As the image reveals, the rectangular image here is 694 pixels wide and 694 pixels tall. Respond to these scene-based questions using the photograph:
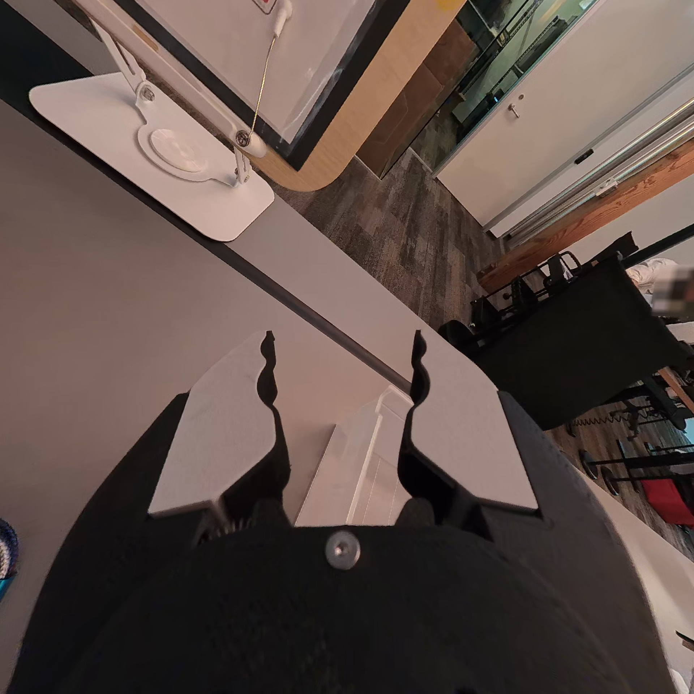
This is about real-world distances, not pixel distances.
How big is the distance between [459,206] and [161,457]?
4.18 metres

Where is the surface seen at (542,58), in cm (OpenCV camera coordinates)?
(173.6, -256.3, 258.3)

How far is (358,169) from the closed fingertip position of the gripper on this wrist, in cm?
258.9

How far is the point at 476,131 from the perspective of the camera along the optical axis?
3047mm

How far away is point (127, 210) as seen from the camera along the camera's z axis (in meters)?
0.30

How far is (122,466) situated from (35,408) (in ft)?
0.71

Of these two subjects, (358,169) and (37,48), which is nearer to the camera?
(37,48)

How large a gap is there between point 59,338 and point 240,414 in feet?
0.80

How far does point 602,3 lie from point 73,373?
13.390 ft

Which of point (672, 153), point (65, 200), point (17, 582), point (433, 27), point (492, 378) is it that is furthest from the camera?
point (672, 153)

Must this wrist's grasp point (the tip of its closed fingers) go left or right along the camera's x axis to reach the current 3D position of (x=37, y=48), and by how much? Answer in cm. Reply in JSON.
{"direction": "left", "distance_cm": 33.4}

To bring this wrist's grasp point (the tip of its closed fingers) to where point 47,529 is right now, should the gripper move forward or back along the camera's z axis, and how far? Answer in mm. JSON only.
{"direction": "forward", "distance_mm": 41}

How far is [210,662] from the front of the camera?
39mm

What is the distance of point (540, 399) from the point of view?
0.83 m

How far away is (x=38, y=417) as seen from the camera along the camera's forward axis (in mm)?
204

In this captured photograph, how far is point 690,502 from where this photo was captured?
2975mm

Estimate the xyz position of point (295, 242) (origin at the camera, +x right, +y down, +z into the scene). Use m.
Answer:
(-0.078, -0.157, 0.438)

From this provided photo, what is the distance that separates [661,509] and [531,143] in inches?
159.78

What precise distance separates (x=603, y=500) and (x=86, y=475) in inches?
43.64

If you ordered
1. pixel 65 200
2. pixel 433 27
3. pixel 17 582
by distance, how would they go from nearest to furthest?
pixel 17 582 → pixel 433 27 → pixel 65 200

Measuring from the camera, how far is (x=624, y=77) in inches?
100.62

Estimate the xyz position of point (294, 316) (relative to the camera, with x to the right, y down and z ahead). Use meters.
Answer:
(-0.068, -0.039, 0.379)

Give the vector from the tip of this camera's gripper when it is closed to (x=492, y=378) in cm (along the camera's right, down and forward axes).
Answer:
(39.1, 9.3, 63.7)

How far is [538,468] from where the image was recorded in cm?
6.8

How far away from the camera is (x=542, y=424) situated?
35.83 inches

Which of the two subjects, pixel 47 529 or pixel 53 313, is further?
pixel 53 313

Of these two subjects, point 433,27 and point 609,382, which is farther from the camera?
point 609,382
